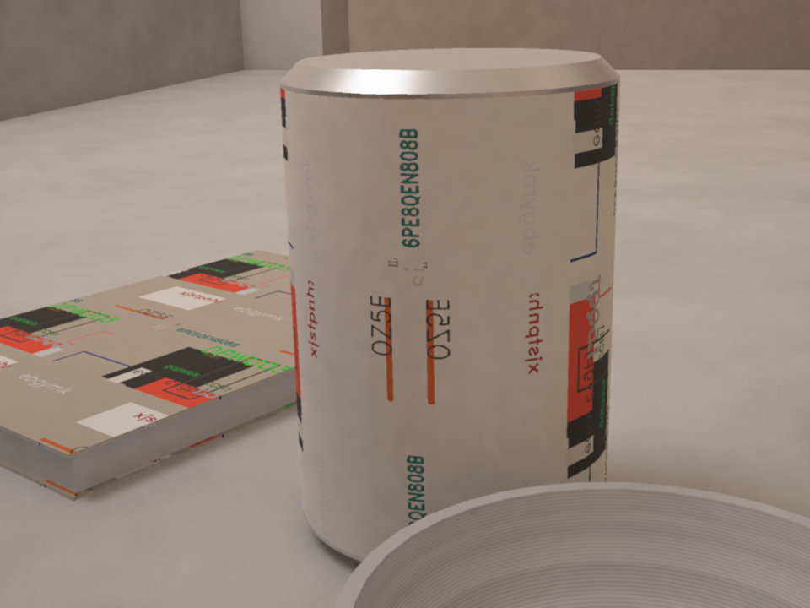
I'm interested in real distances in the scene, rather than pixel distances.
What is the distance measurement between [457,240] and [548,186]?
2.1 centimetres

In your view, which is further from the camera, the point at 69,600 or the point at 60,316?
the point at 60,316

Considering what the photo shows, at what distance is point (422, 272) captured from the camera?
0.216 meters

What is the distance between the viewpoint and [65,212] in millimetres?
640

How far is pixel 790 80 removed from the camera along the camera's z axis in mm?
1298

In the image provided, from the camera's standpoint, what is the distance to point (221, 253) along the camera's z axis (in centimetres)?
53.4

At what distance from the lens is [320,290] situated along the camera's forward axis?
0.230 meters

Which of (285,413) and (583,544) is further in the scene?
(285,413)

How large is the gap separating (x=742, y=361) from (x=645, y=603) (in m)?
0.183

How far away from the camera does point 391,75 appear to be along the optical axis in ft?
0.689

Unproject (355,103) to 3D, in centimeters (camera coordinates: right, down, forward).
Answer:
(-1.0, -3.9, 21.1)

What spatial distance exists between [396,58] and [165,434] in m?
0.127

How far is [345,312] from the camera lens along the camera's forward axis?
8.90 inches

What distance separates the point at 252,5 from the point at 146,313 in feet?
4.237

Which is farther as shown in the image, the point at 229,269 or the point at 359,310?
the point at 229,269

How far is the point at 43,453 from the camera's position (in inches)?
11.42

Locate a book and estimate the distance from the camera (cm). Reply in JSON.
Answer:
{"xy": [145, 371], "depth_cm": 33.6}

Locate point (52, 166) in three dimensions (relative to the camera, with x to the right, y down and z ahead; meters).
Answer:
(-0.258, -0.100, 0.802)
